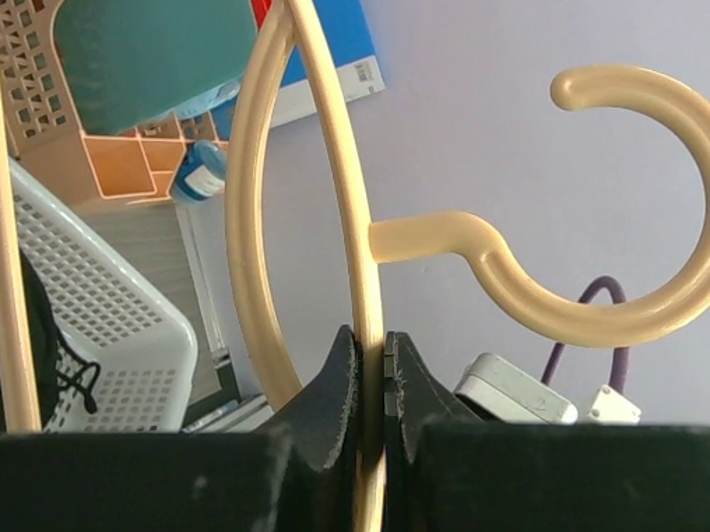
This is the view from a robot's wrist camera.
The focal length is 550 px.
- the point at <576, 264> / the point at <320, 80> distance (cm): 68.3
- Euclidean distance the point at <178, 116> to the point at <535, 81> (cm): 47.1
- the point at <41, 352> depth value (cm): 44.0
